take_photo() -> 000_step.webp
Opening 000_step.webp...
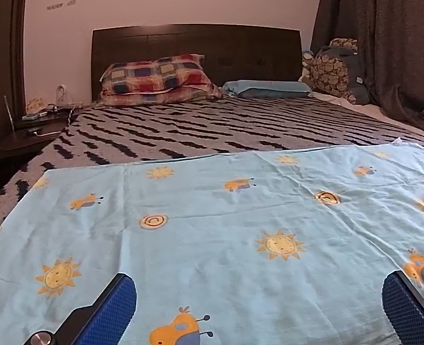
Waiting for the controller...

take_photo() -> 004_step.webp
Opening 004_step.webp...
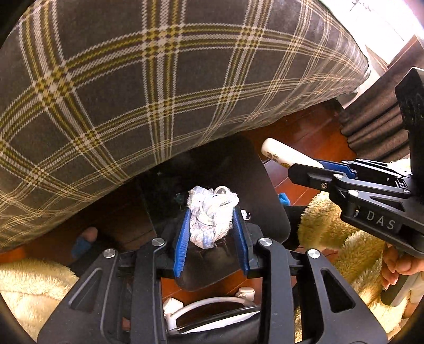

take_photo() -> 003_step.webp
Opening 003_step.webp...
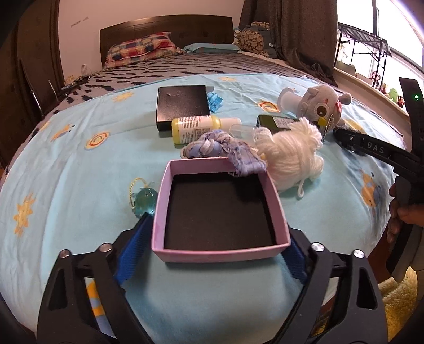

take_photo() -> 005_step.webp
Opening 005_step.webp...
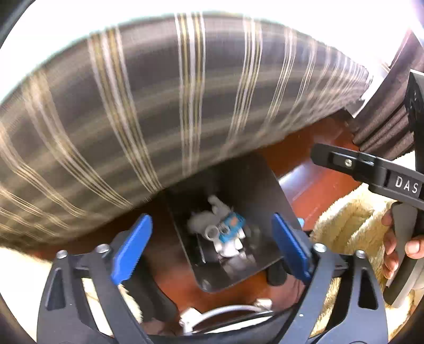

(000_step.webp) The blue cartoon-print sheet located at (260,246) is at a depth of 37.2 centimetres.
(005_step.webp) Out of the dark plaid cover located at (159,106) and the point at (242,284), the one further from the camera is the point at (242,284).
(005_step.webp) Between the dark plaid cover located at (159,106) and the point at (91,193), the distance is 8.8 centimetres.
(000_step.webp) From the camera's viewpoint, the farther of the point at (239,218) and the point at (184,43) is the point at (184,43).
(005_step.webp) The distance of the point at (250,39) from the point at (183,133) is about 7.8 centimetres.
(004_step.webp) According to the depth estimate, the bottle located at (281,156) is 13.6 centimetres from the camera.
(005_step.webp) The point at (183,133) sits 11.0 centimetres from the camera.
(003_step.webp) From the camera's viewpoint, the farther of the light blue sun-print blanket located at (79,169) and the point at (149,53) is the point at (149,53).
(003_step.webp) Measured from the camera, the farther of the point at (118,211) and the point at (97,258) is the point at (118,211).
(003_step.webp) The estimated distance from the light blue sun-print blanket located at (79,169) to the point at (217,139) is 16.7 centimetres.
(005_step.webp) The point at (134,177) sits 12.0 centimetres from the camera.
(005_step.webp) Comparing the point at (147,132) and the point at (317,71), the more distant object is the point at (317,71).
